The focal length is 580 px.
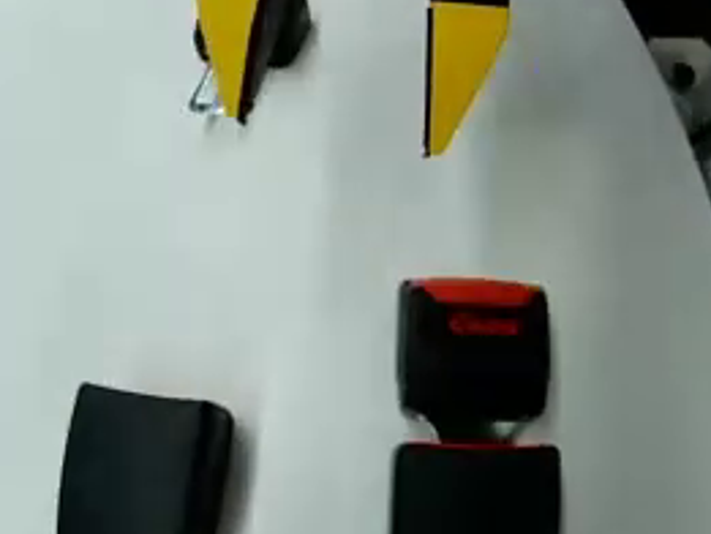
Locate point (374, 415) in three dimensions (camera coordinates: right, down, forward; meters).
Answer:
(0.007, 0.050, 0.192)

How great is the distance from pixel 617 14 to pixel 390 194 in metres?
0.187

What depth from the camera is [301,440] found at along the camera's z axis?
189 millimetres

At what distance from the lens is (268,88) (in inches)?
10.37

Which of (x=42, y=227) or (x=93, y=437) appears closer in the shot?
(x=93, y=437)

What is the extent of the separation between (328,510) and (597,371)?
0.107 meters

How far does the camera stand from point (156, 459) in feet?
0.521

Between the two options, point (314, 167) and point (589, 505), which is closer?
point (589, 505)

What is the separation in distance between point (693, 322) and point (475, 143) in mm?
118

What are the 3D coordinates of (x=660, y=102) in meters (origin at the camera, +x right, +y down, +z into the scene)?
(0.156, -0.082, 0.255)

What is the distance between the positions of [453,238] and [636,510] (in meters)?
0.123

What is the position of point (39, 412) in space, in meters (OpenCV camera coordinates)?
(-0.120, 0.056, 0.194)

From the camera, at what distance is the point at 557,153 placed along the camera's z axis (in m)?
0.240

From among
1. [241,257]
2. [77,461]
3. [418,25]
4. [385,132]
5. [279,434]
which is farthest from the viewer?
[418,25]

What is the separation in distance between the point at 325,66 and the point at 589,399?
7.44 inches

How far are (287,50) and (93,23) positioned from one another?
0.134 meters

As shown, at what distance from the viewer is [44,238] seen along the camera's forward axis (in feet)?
0.756

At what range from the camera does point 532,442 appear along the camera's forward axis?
0.186 meters

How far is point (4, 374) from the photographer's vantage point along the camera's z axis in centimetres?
20.1

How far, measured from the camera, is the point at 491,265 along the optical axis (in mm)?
217

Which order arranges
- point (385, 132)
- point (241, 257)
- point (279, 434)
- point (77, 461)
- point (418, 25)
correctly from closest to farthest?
point (77, 461) → point (279, 434) → point (241, 257) → point (385, 132) → point (418, 25)

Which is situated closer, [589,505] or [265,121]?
[589,505]

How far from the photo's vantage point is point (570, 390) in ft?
0.634
